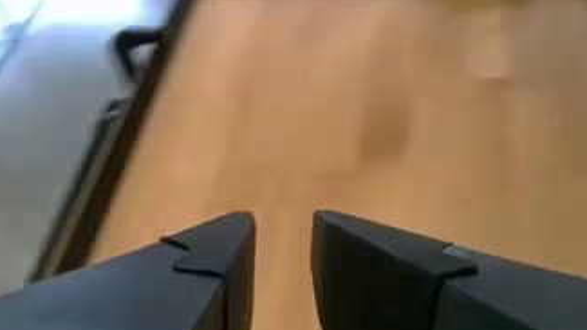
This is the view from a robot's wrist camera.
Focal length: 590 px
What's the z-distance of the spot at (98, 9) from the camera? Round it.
about 2.59 meters
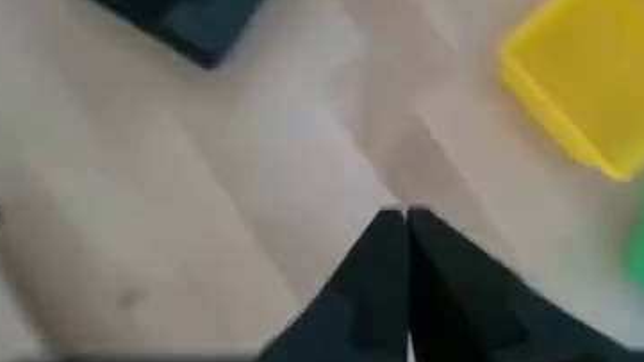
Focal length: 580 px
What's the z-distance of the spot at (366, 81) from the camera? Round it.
about 0.40 meters
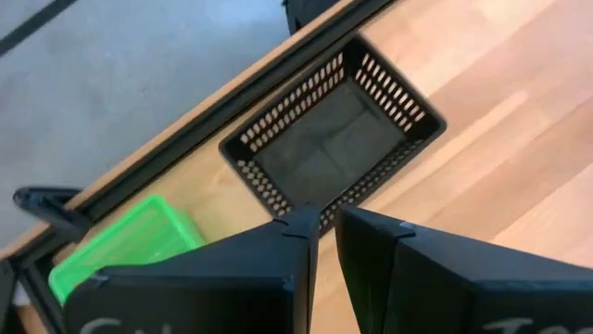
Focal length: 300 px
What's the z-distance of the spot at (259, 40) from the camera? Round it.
about 1.31 meters
